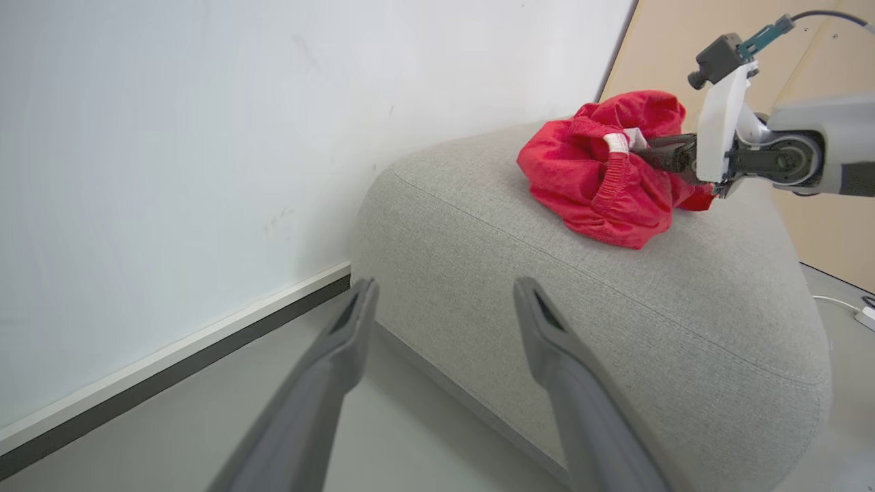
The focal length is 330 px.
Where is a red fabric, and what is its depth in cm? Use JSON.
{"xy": [612, 197], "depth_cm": 31.5}
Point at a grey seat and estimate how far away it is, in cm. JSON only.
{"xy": [691, 311], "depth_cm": 29.0}
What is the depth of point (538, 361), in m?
0.086
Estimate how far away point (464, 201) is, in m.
0.388
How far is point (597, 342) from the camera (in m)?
0.309
